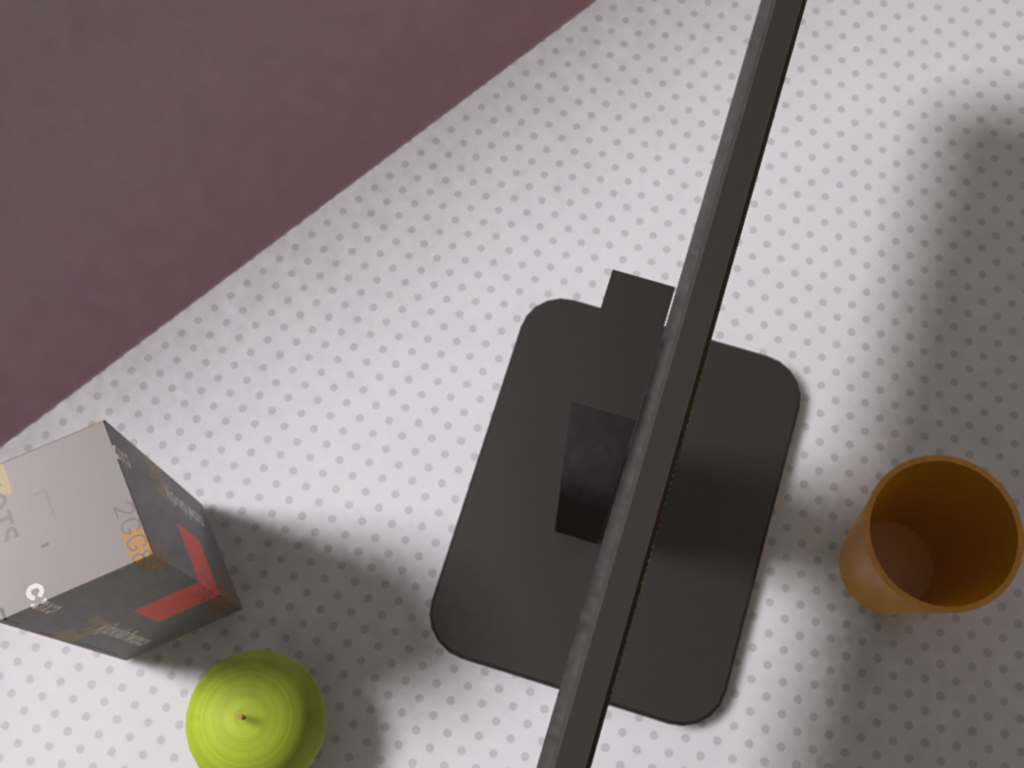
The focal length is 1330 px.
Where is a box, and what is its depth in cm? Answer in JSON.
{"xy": [105, 548], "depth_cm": 57.1}
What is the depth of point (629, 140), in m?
0.83
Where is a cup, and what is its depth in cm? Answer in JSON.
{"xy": [933, 540], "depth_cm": 74.6}
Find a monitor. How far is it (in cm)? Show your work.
Location: (714, 495)
Edges: (515, 343), (797, 416)
Apparent size = sqrt((797 - 515)^2 + (416 - 343)^2) = 291 px
True size ≈ 16.9 cm
Depth = focal length * true size / apparent size = 1330 * 16.9 / 291 = 77.2 cm
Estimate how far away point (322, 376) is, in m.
0.79
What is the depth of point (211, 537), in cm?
74.9
